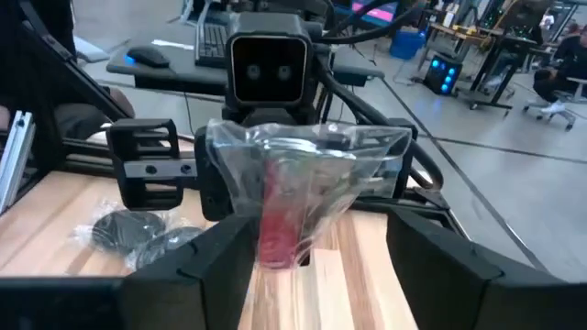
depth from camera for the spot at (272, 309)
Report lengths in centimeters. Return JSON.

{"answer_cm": 37.6}

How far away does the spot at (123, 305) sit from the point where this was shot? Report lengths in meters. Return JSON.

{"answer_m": 0.037}

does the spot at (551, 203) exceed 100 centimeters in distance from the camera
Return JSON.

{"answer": true}

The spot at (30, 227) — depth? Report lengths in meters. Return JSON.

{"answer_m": 0.404}

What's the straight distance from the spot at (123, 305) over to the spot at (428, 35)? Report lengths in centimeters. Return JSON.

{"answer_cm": 612.4}

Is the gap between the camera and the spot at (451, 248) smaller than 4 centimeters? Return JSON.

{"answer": false}

